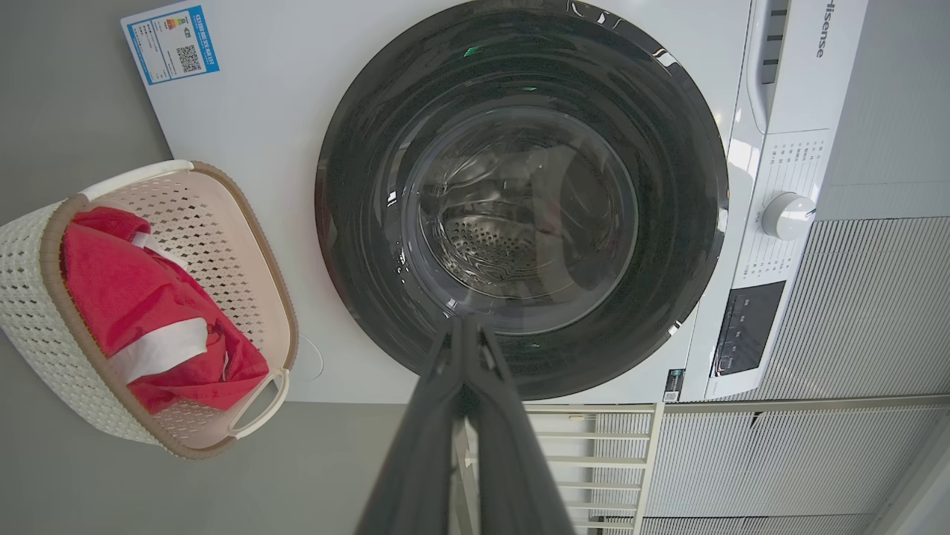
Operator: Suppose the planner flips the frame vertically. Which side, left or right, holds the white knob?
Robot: Right
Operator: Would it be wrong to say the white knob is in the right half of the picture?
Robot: No
